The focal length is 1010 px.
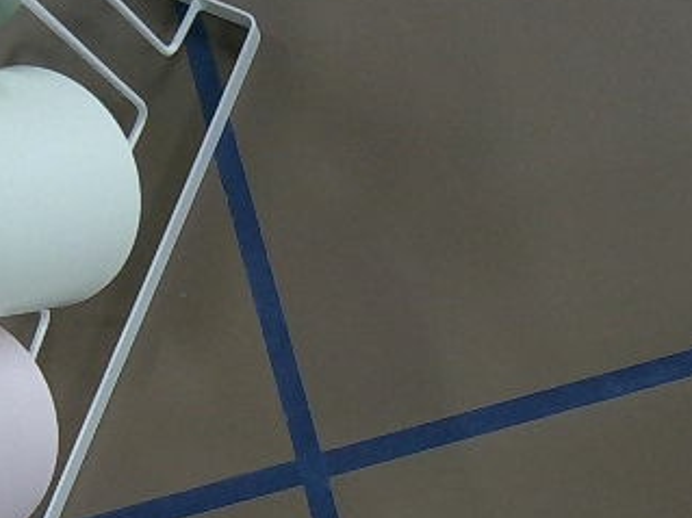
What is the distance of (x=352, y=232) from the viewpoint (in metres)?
0.397

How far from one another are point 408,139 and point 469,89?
0.031 metres

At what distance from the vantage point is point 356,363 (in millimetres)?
388

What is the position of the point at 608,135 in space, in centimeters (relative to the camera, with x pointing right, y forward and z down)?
(10.2, 39.6, -4.8)

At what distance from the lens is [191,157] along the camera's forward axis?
0.405 metres

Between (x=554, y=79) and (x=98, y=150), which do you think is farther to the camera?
(x=554, y=79)

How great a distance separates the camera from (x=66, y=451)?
38.9cm

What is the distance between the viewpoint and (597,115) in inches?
15.66

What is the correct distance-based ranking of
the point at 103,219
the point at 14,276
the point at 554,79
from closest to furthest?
the point at 14,276
the point at 103,219
the point at 554,79

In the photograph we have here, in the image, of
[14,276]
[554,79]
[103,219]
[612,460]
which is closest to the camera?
[14,276]

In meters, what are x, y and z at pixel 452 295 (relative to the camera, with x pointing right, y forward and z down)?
(0.041, 0.390, 0.014)

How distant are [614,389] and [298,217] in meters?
0.139

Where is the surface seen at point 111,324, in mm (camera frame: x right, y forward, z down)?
(-92, 396, 26)

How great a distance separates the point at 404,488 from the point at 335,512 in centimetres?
2.8

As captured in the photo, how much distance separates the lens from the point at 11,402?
28.7 centimetres

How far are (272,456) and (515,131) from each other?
15.8cm

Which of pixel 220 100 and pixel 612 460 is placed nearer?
pixel 612 460

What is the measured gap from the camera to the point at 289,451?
38.5 centimetres

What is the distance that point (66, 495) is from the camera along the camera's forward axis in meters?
0.386

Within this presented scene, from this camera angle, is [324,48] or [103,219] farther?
[324,48]

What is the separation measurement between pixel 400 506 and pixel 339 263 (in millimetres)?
97

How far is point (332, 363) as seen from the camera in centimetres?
38.9

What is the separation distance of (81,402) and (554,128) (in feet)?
0.699
